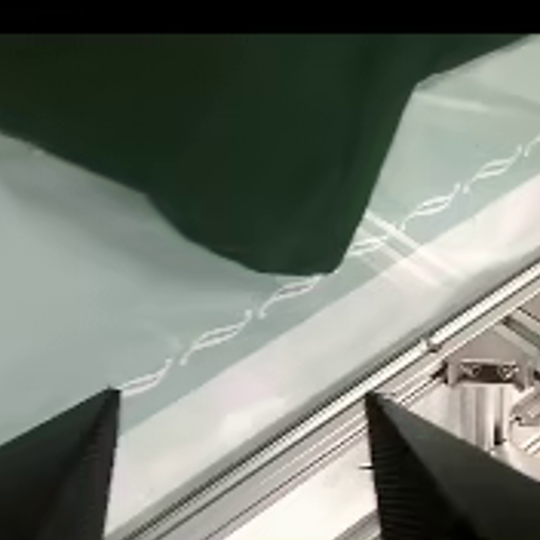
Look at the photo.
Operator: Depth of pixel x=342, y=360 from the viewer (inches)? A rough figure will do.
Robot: approximately 13 inches
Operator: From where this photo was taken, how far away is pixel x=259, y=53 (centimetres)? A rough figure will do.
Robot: approximately 22 centimetres
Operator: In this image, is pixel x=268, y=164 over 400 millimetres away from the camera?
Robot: no
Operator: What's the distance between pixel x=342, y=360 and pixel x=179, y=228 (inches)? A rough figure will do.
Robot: approximately 5 inches
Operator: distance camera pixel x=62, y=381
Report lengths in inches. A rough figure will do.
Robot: approximately 10 inches
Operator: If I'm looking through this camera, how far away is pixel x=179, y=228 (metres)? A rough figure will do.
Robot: approximately 0.24 metres
